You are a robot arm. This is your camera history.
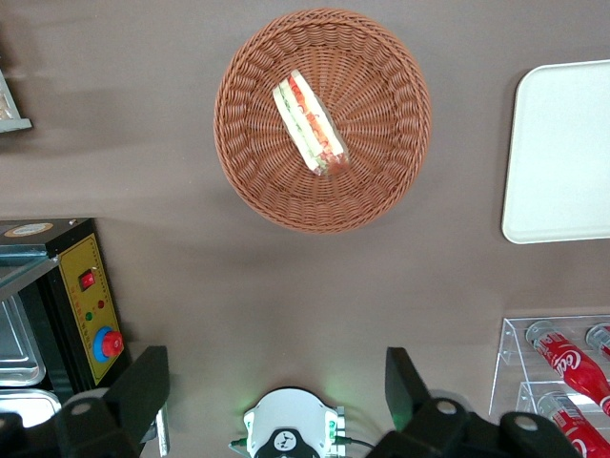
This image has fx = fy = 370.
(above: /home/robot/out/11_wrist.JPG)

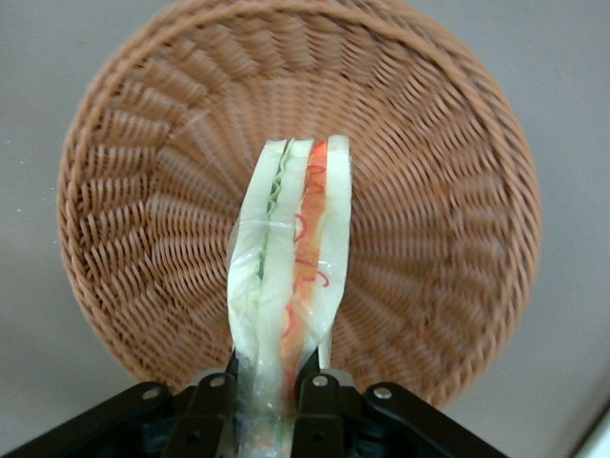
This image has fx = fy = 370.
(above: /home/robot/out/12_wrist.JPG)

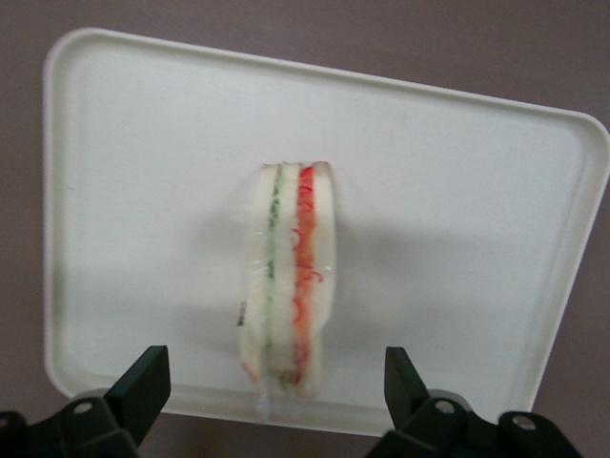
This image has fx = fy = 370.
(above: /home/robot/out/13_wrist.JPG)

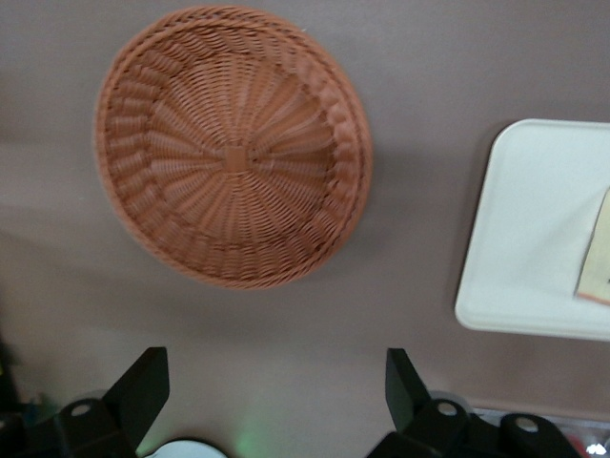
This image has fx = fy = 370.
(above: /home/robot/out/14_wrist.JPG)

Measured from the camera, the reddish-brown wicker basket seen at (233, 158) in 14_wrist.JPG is 422 millimetres away.
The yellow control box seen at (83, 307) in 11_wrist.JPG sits 571 millimetres from the camera.
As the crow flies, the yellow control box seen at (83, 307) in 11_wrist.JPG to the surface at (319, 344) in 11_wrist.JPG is 397 millimetres.
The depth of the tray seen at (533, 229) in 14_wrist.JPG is 434 millimetres.
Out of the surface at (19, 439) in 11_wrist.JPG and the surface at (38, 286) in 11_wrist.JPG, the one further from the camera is the surface at (38, 286) in 11_wrist.JPG.
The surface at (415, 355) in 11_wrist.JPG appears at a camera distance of 689 millimetres.
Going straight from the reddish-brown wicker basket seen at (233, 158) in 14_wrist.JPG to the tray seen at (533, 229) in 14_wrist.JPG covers 361 millimetres.
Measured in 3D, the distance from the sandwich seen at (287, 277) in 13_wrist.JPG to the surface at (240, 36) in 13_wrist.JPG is 158 millimetres.
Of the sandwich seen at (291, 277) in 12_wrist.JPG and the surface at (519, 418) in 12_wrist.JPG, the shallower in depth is the sandwich seen at (291, 277) in 12_wrist.JPG.
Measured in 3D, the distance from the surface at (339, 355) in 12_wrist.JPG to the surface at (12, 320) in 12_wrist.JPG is 282 millimetres.
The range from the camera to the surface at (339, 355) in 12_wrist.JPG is 283 millimetres.
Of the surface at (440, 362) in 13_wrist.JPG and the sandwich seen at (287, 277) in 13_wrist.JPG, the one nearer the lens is the sandwich seen at (287, 277) in 13_wrist.JPG.
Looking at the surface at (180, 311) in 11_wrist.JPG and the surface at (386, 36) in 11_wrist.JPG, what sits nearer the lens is the surface at (386, 36) in 11_wrist.JPG.
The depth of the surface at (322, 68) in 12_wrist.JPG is 233 millimetres.
